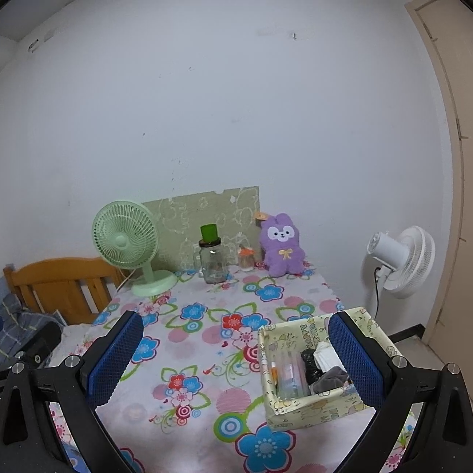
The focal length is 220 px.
Q1. The purple plush bunny: how wide?
A1. 11.9 cm

Q2. How far back from the lens is the purple plush bunny?
A2. 71.4 cm

Q3. Could you figure out which of the box and the white floor fan is farther away?
A3. the white floor fan

